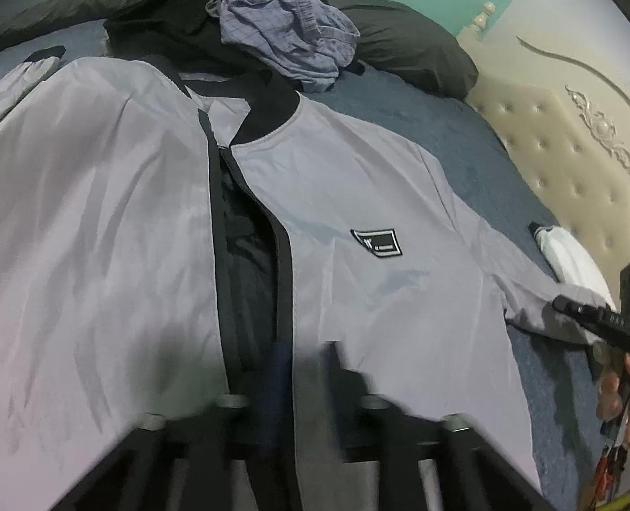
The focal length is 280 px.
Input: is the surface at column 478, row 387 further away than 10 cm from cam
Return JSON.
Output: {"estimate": true}
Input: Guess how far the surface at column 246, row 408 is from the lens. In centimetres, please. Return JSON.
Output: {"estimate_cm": 7.4}
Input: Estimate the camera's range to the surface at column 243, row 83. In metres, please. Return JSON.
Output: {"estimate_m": 0.269}
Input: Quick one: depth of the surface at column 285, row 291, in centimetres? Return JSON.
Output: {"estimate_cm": 15.3}
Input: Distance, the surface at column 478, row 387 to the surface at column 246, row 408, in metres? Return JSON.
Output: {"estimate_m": 0.193}
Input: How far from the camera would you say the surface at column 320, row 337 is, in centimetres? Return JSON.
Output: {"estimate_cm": 15.1}
